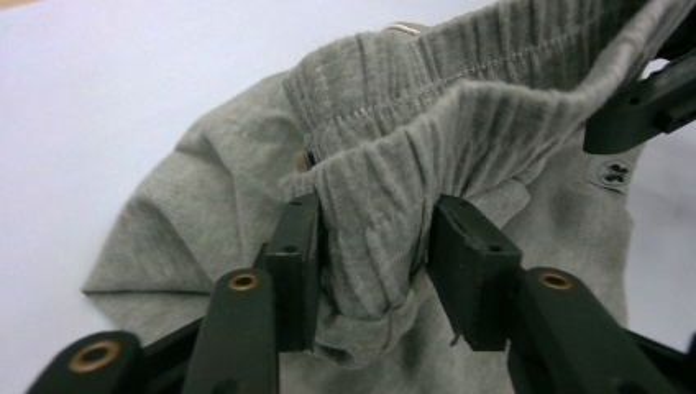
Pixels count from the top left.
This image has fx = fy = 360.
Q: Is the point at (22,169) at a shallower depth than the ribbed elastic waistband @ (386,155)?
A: nope
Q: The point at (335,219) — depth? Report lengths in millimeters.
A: Estimated at 95 millimeters.
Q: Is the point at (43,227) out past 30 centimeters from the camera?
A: nope
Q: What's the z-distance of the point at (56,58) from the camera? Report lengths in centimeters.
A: I'd say 23.4 centimeters.
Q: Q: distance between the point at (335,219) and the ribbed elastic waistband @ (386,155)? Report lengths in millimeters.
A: Best guess: 21 millimeters.
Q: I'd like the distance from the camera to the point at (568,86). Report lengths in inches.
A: Depth: 4.6 inches.
